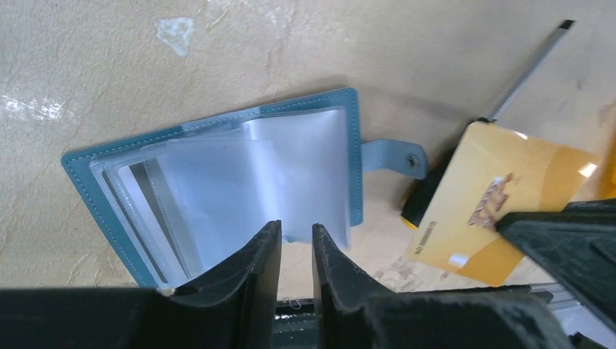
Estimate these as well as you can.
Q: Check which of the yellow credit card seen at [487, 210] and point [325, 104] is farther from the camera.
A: point [325, 104]
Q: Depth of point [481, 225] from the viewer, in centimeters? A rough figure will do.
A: 16cm
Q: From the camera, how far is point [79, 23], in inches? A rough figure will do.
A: 5in
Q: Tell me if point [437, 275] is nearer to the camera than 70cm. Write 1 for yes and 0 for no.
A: 1
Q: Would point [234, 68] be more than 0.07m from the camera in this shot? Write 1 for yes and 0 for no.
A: 1
